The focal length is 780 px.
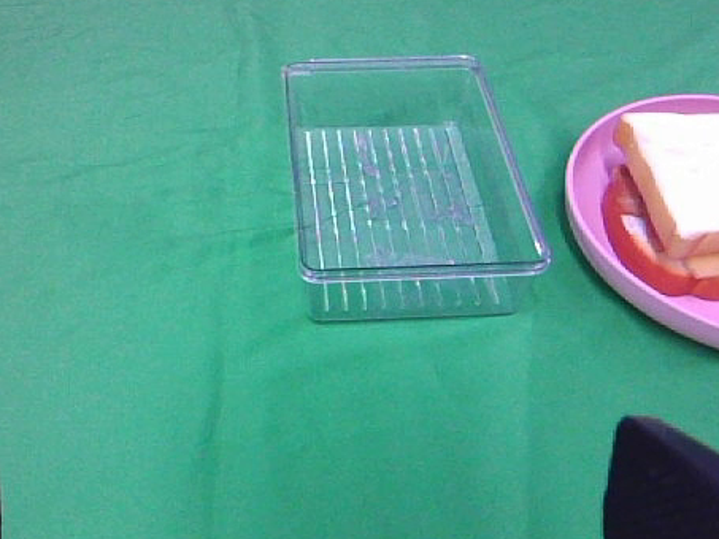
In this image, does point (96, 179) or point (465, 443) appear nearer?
point (465, 443)

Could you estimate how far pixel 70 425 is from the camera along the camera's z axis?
0.388 m

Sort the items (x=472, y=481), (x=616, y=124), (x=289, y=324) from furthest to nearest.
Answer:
(x=616, y=124) → (x=289, y=324) → (x=472, y=481)

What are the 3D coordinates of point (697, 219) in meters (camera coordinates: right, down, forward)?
(0.184, -0.027, 0.447)

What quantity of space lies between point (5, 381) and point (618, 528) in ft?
1.181

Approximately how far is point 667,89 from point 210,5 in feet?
1.209

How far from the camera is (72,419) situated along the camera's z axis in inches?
15.39

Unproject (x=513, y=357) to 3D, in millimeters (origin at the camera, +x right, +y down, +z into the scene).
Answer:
(84, 48, 438)

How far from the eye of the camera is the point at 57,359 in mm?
413

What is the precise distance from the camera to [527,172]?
1.774 feet

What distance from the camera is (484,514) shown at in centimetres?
37.7

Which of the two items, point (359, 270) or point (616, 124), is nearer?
point (359, 270)

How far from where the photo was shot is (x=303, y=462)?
1.268 ft

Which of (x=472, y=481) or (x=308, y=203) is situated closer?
(x=472, y=481)

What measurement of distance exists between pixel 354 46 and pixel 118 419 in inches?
14.39

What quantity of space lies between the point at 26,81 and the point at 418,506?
0.420 metres

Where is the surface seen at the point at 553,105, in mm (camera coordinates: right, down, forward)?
(141, -121, 591)

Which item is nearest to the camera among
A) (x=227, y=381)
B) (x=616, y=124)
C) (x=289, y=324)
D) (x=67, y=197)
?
(x=227, y=381)

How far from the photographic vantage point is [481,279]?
1.424ft

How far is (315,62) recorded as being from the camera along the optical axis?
527 millimetres

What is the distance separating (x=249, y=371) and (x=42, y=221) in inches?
6.86

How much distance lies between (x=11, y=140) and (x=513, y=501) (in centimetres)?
39.8

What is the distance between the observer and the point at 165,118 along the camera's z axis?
0.554 m
